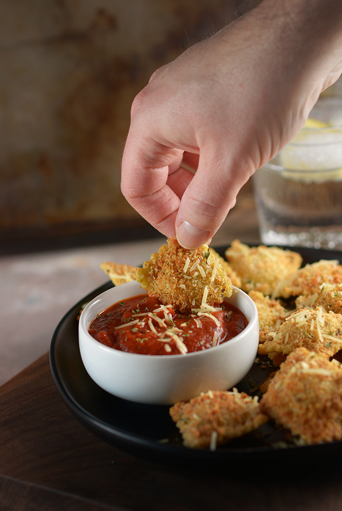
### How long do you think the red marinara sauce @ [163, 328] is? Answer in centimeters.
8.4

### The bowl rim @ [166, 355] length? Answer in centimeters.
9.3

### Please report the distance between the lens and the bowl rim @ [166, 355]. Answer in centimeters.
33.7

